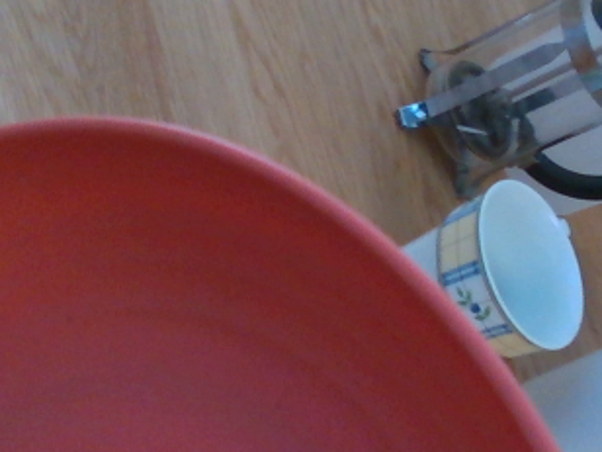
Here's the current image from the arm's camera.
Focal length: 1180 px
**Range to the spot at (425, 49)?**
63.8cm

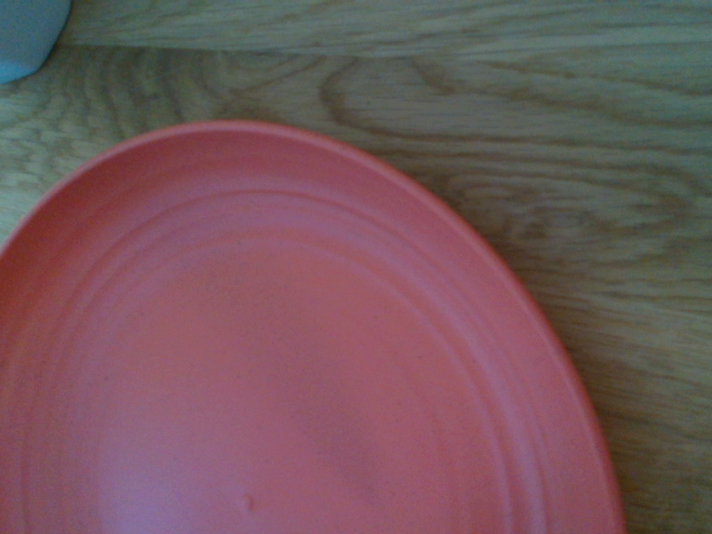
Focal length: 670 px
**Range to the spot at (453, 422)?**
15.6cm

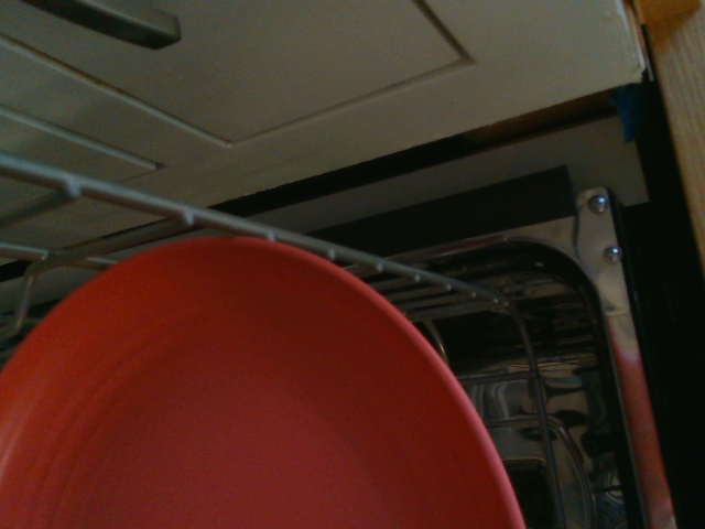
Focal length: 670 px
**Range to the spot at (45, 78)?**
24.3cm

